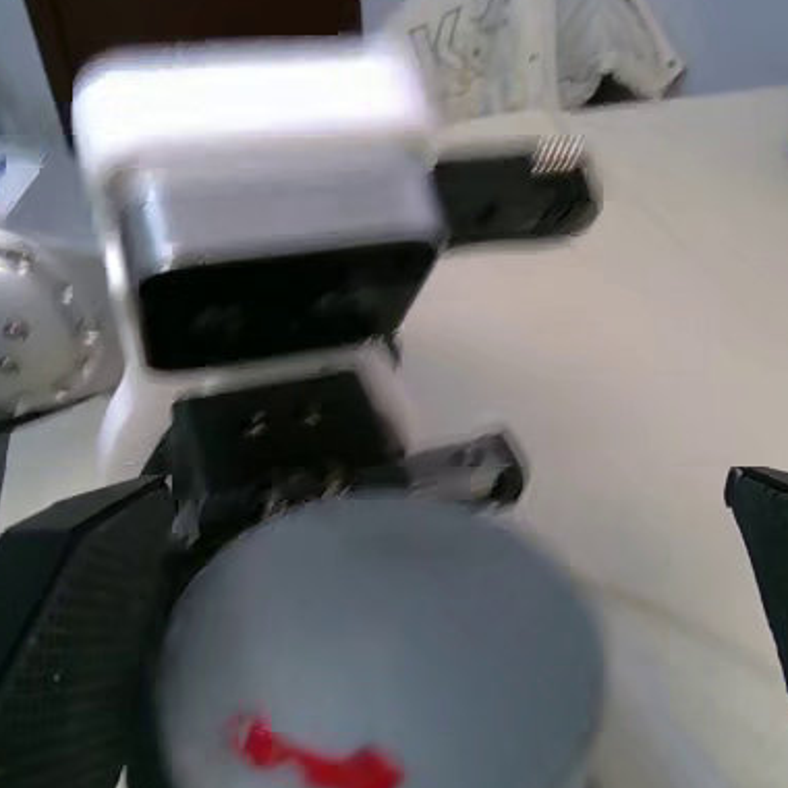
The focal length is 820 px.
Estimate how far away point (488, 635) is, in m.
0.083
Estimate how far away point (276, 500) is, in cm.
12.7
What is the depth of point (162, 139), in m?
0.096
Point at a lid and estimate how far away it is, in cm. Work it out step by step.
Location: (384, 664)
Endpoints: (158, 680), (602, 680)
Apparent span = 602 - 158 = 444 px
Physical span ≈ 4.5 cm
Depth = focal length × physical span / apparent span = 820 × 4.5 / 444 = 8.3 cm
